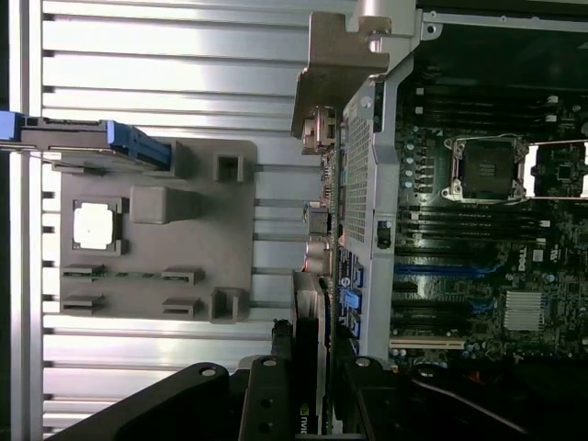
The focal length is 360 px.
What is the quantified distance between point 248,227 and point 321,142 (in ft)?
0.929

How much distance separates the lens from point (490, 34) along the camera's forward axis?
10.40 inches

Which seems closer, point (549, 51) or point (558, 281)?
point (549, 51)

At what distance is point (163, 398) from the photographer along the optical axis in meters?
0.085

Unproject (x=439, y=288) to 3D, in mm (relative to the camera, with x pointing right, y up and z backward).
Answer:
(166, -73, -409)

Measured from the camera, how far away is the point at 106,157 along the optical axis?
0.936ft

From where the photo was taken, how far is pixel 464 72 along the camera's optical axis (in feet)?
1.190

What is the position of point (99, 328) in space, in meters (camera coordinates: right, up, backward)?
(-0.226, -0.121, -0.419)

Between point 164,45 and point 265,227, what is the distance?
0.236 meters

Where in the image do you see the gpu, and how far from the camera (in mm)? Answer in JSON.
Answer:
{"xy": [308, 312], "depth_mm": 138}

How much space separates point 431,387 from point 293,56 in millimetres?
396

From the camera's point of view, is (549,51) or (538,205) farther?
(538,205)

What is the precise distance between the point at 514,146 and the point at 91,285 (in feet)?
1.645

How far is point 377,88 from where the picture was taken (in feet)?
0.870

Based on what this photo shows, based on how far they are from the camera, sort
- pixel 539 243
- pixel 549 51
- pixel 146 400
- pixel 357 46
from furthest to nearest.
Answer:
1. pixel 539 243
2. pixel 549 51
3. pixel 357 46
4. pixel 146 400

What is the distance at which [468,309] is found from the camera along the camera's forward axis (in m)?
0.408

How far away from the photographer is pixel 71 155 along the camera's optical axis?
11.17 inches

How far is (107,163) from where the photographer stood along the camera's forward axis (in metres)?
0.333
